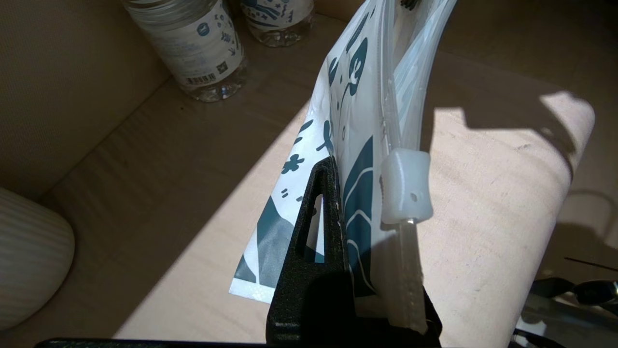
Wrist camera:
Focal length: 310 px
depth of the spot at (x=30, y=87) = 23 centimetres
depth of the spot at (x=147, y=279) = 22 centimetres
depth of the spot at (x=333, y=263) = 8 centimetres
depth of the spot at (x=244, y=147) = 27 centimetres
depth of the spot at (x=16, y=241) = 20 centimetres
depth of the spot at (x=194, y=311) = 21 centimetres
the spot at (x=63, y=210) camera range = 27 centimetres
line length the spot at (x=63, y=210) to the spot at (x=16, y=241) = 7 centimetres
